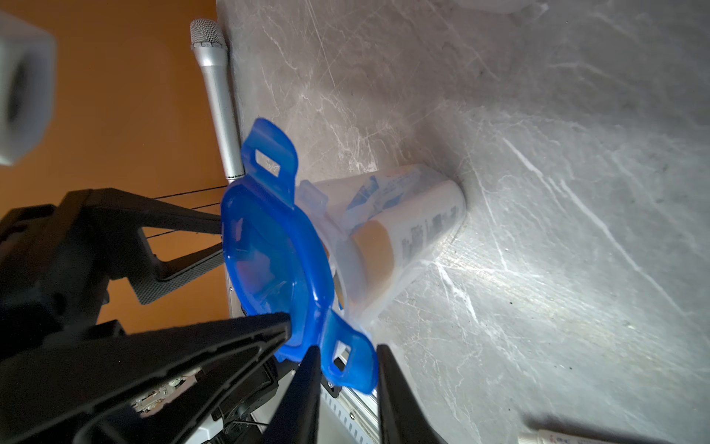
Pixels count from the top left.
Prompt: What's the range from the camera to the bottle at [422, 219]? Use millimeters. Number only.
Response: 145

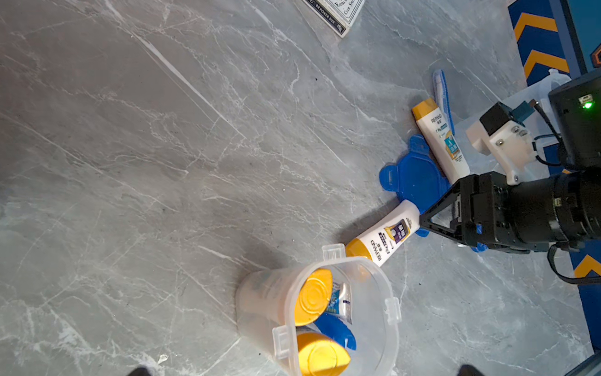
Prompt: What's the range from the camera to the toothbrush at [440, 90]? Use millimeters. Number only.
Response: 479

